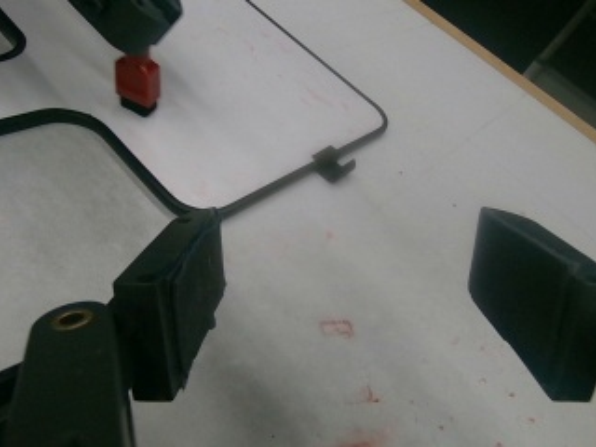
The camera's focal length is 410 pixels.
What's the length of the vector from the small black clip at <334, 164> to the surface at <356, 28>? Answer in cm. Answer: roughly 19 centimetres
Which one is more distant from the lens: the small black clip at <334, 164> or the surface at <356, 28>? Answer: the surface at <356, 28>
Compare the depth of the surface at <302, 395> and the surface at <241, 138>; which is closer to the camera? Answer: the surface at <302, 395>
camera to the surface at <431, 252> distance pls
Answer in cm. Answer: roughly 21 centimetres
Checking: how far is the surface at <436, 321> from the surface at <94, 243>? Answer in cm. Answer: roughly 14 centimetres
